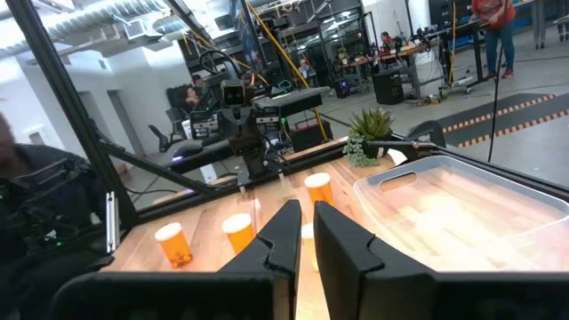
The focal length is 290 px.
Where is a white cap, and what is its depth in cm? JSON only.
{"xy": [171, 229], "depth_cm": 50.2}
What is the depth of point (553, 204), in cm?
36.0
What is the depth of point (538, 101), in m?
3.10
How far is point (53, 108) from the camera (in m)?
4.21
